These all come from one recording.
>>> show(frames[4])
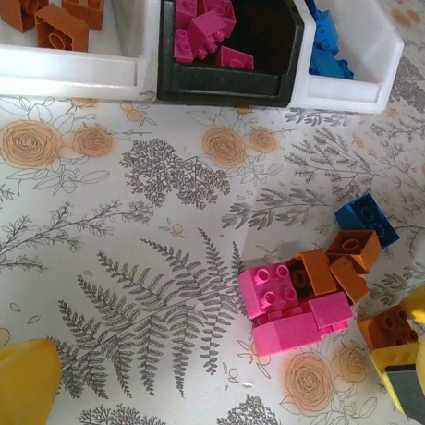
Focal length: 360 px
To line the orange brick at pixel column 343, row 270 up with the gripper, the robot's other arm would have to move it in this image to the left.
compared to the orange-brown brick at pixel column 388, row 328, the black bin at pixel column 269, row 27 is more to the left in this shot.
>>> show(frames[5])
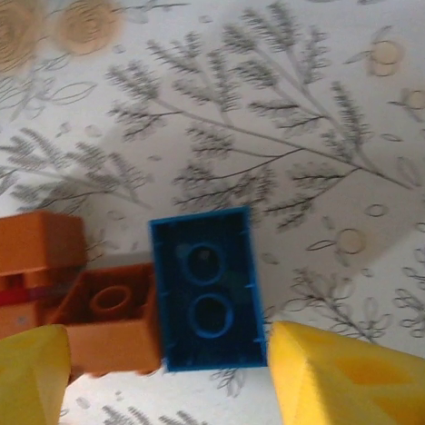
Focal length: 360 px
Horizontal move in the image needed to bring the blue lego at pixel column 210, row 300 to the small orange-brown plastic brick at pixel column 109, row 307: left.
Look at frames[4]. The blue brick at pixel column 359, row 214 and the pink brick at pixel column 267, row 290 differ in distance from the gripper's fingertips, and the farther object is the blue brick.
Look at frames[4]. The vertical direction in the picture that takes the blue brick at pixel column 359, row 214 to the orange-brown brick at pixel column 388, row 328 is down.
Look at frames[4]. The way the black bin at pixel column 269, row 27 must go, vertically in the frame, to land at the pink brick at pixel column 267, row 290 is down.
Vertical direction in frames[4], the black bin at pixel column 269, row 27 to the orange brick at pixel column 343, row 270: down.
